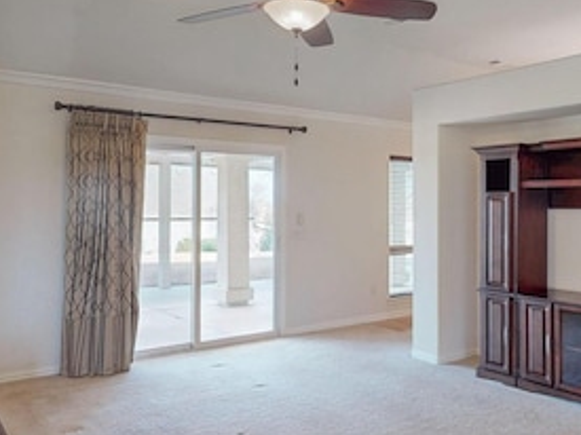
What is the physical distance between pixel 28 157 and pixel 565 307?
446cm

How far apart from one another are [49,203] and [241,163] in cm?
195

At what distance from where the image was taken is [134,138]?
223 inches

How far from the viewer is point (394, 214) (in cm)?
780

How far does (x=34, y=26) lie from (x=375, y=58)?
2.81 meters

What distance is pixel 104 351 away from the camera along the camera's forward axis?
5.48 meters

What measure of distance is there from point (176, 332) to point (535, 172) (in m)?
3.89

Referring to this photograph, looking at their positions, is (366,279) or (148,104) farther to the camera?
(366,279)

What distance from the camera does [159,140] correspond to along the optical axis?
599 cm

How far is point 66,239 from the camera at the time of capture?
5.47 metres

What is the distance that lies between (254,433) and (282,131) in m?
3.56

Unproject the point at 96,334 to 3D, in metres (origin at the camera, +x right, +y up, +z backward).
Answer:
(-1.61, -0.99, -5.48)

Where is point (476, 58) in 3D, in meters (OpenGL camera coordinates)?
(1.82, 1.55, -5.71)

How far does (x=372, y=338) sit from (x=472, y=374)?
1.61m

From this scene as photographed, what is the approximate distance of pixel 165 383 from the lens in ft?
16.8

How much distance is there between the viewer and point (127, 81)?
5.66 m

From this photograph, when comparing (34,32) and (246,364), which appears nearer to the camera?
(34,32)

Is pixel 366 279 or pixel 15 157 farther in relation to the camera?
pixel 366 279

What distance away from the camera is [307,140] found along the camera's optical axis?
22.5 feet

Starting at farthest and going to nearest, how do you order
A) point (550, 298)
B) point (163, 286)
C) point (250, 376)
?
point (163, 286)
point (250, 376)
point (550, 298)

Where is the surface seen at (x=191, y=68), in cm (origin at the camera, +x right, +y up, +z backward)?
(-84, 132, -550)

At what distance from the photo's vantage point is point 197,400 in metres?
4.66

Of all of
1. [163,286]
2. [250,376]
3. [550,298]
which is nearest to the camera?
[550,298]
